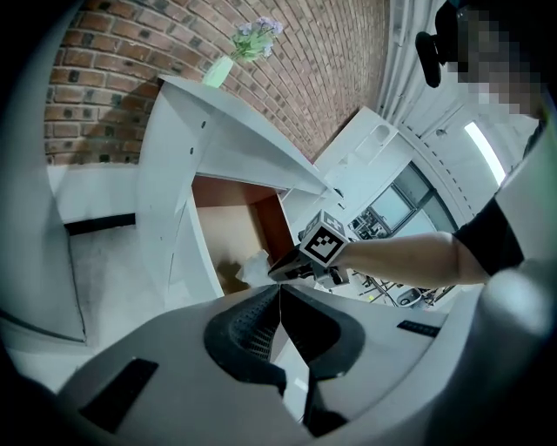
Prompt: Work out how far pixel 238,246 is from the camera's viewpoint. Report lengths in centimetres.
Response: 36.1 centimetres

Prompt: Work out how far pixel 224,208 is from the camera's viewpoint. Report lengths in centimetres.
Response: 36.4 centimetres

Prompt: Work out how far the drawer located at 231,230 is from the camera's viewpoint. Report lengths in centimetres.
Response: 35.9 centimetres

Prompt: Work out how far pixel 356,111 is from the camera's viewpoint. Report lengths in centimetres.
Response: 145.1 centimetres

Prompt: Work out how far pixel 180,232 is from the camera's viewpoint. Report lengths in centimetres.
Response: 18.3 centimetres

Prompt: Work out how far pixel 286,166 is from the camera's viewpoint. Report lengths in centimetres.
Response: 28.5 centimetres

